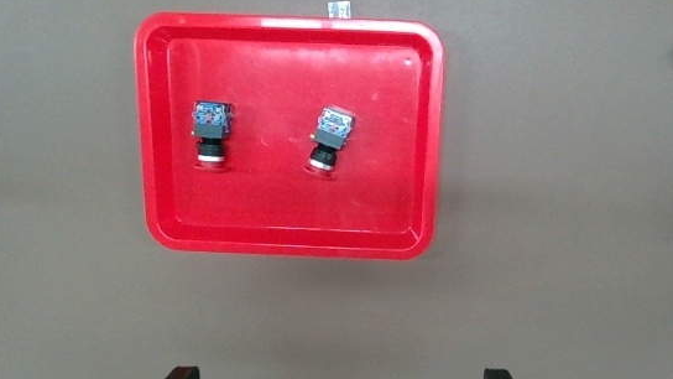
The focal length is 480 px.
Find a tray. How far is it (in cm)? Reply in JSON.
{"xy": [277, 68], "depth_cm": 53.8}
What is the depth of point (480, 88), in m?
0.54
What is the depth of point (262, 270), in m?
0.59
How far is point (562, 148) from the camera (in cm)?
55.5
